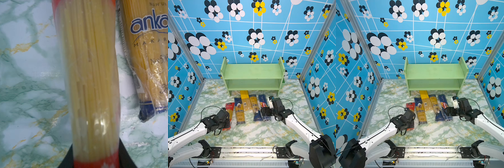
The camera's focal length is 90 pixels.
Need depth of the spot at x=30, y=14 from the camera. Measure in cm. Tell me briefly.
Roughly 13.3 centimeters.
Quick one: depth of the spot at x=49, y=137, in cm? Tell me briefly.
Somewhere near 14.8 centimeters.
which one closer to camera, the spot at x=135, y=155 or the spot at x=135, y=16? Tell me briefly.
I'd say the spot at x=135, y=16.
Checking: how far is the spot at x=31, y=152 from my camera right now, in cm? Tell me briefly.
Close to 14.9 centimeters.
